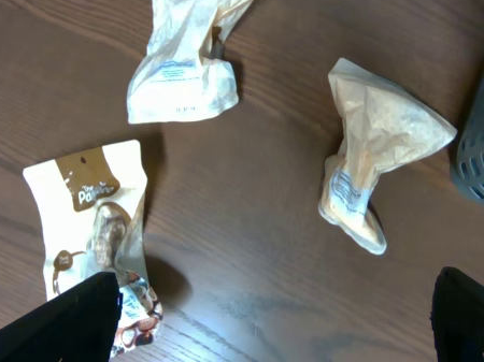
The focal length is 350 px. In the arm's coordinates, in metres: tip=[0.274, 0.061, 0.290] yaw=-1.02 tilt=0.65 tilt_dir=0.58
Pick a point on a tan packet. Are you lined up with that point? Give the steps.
Tan packet: at (87, 185)
Spot straight below the gripper: (258, 252)
Error right in the image ≈ -0.191 m
Error up in the image ≈ 0.073 m
Image right, in the arm's axes = (cos(yaw), sin(yaw)) = (cos(-1.02), sin(-1.02)) = (0.523, -0.852)
Image up, in the arm's axes = (-sin(yaw), cos(yaw)) = (0.852, 0.523)
Move = error right × image right + error up × image up = -0.191 × (0.523, -0.852) + 0.073 × (0.852, 0.523) = (-0.038, 0.201) m
New position = tip + move = (0.274, 0.061) + (-0.038, 0.201) = (0.236, 0.262) m
Length of the move = √((-0.038)² + 0.201²) = 0.205 m
Lined up (within 0.02 m)? 0.205 ≥ 0.02, so no
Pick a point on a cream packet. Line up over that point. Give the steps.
Cream packet: at (396, 131)
Spot straight below the gripper: (258, 252)
Error right in the image ≈ 0.149 m
Error up in the image ≈ 0.129 m
Image right, in the arm's axes = (cos(yaw), sin(yaw)) = (cos(-1.02), sin(-1.02)) = (0.523, -0.852)
Image up, in the arm's axes = (-sin(yaw), cos(yaw)) = (0.852, 0.523)
Move = error right × image right + error up × image up = 0.149 × (0.523, -0.852) + 0.129 × (0.852, 0.523) = (0.188, -0.059) m
New position = tip + move = (0.274, 0.061) + (0.188, -0.059) = (0.462, 0.002) m
Length of the move = √(0.188² + (-0.059)²) = 0.197 m
Lined up before the move (within 0.02 m)? 0.197 ≥ 0.02, so no
